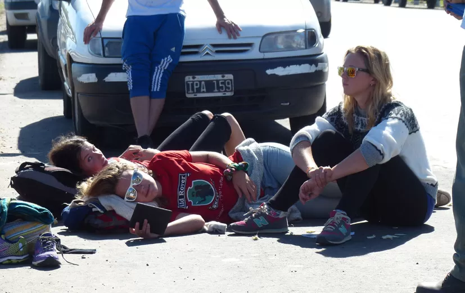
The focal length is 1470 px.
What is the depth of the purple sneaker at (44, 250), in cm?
746.8
